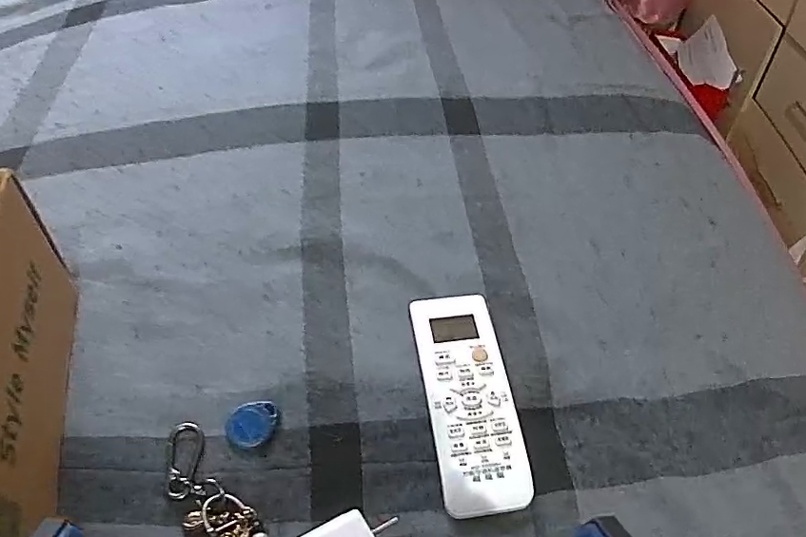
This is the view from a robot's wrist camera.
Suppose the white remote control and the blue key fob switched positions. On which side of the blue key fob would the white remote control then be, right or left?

Left.

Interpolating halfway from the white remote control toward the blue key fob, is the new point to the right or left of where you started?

Left.

